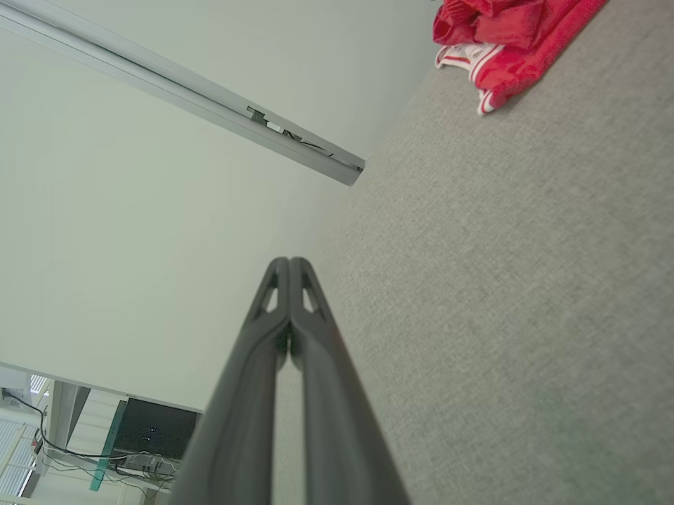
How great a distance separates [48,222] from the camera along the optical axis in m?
0.680

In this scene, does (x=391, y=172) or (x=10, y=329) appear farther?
(x=10, y=329)

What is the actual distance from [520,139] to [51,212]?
2.809 feet

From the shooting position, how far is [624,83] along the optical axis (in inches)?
6.75

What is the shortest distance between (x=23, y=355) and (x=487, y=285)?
1.290 metres

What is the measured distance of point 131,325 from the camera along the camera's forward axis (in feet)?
2.931

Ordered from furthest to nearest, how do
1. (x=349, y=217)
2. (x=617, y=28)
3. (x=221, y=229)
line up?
(x=221, y=229), (x=349, y=217), (x=617, y=28)

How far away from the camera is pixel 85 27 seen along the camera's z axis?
19.58 inches

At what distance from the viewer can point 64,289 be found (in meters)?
0.791

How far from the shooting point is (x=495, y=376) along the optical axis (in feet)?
0.572

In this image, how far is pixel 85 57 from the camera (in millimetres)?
518

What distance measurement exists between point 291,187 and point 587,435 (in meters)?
0.646

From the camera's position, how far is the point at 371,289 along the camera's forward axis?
0.937 ft

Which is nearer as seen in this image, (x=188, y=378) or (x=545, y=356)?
(x=545, y=356)

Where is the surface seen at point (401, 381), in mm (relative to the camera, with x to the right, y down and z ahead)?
(39, 81, 222)

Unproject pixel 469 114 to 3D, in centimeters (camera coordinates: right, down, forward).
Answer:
(9.6, -10.2, 26.4)

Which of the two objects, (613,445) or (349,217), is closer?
(613,445)

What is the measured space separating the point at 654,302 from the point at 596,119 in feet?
0.306

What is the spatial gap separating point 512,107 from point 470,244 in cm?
9.2

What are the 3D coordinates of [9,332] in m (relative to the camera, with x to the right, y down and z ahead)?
(-0.934, 0.232, 0.857)

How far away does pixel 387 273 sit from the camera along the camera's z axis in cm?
27.3

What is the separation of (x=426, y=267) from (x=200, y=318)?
32.26 inches

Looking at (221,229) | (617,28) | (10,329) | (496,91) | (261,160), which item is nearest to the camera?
(617,28)
